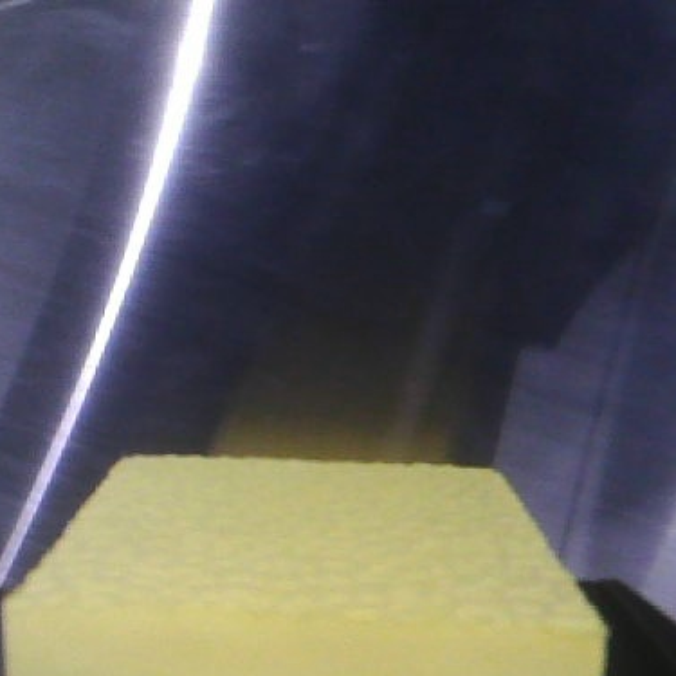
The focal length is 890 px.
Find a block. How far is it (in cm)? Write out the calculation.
Position in the image: (301, 669)
Opposite edges: (4, 658), (604, 658)
Span in the image = 604 - 4 = 600 px
True span ≈ 4.7 cm
Depth = focal length · true span / span in the image = 890 · 4.7 / 600 = 7.0 cm
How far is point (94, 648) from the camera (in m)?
0.070
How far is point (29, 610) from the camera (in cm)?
7.0
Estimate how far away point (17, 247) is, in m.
0.158
